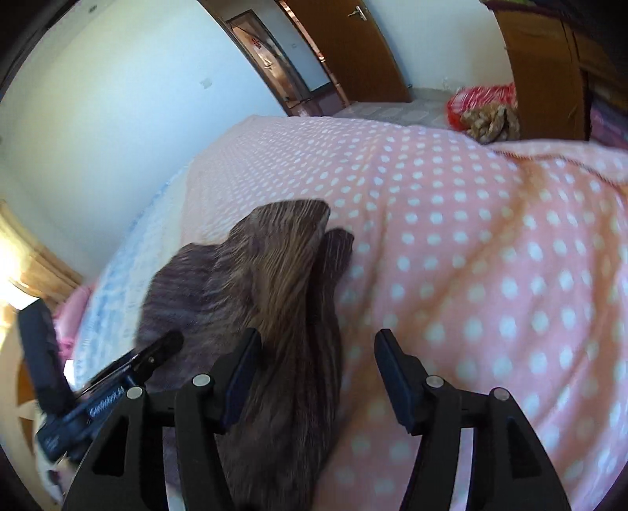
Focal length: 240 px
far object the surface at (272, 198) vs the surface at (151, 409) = the surface at (272, 198)
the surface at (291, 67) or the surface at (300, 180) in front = the surface at (300, 180)
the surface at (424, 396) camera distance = 0.070m
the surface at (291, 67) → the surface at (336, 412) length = 4.202m
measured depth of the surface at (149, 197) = 1.831m
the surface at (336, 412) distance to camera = 0.125m
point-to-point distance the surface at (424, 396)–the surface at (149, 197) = 2.520m
